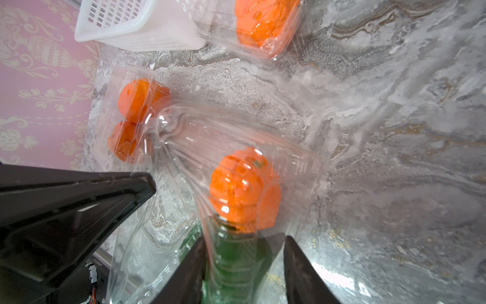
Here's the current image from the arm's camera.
Holding the lumpy orange fruit at pixel (132, 105) still, which way must the gripper be shifted, left or right as the camera sees it, to end up at the lumpy orange fruit at pixel (132, 105)? Answer: left
Which direction, left or right, do you sweep the bright orange at pixel (122, 139) to get it closer to the gripper, as the camera sees it? Answer: right
